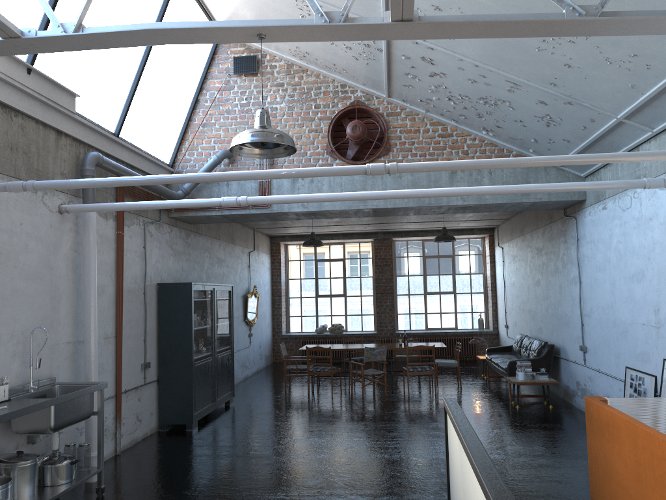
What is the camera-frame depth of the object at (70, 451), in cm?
606.6
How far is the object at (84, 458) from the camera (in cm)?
605.0
